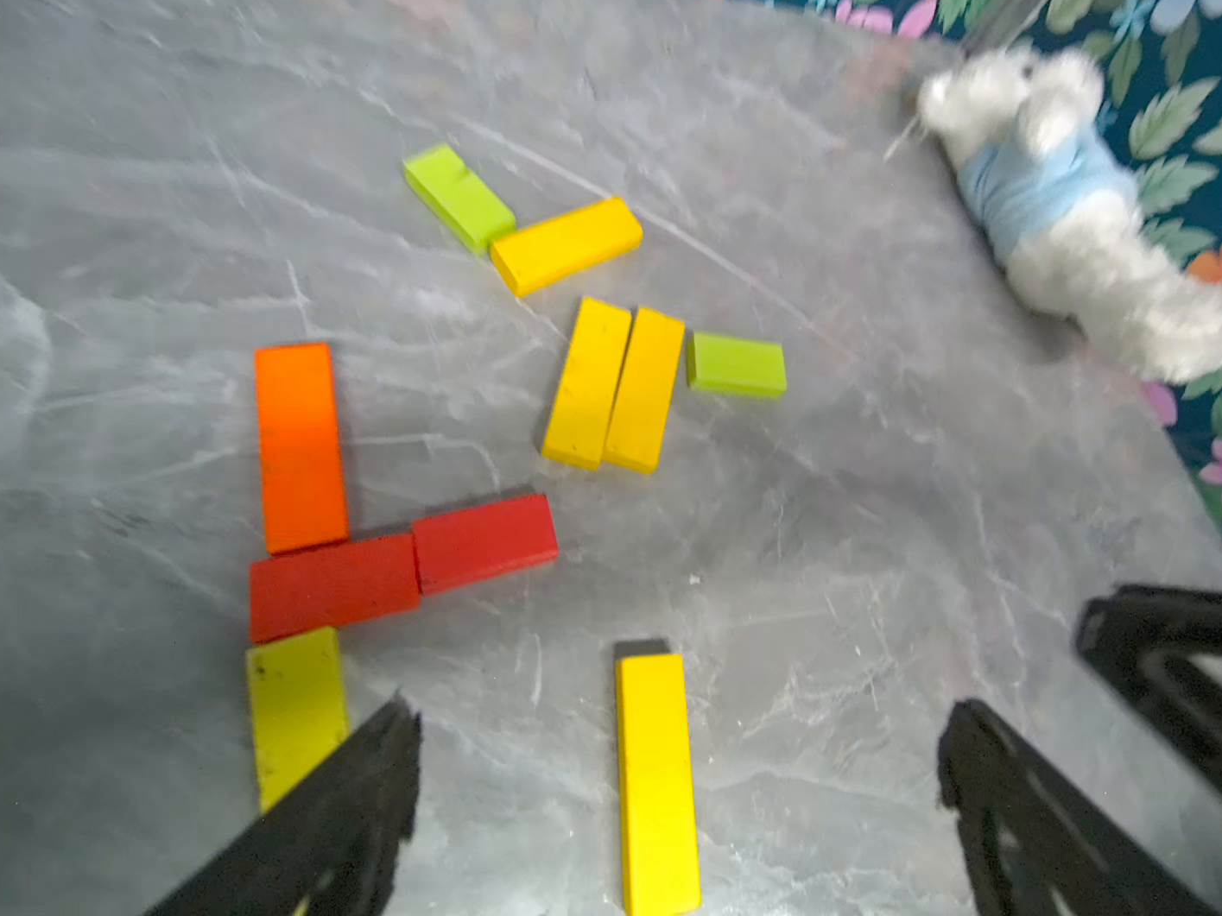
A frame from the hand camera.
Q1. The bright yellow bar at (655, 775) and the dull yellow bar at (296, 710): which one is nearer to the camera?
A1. the dull yellow bar

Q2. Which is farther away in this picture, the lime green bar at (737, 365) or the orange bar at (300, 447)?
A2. the lime green bar

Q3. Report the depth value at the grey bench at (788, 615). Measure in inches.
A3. 12.4 inches

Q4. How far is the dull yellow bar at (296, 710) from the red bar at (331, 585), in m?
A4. 0.043 meters

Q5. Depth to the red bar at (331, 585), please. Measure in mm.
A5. 237 millimeters

